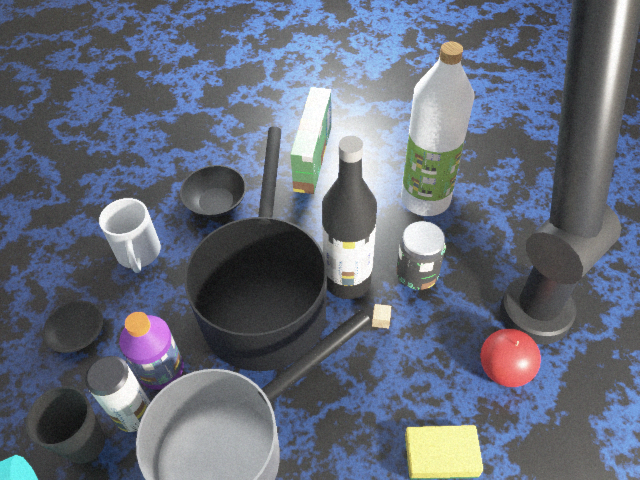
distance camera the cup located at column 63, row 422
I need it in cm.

83.2 cm

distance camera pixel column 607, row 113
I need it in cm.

63.3 cm

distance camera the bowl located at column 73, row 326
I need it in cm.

95.4 cm

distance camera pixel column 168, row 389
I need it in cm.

79.8 cm

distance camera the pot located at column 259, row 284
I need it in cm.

99.3 cm

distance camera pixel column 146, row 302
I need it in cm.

98.2 cm

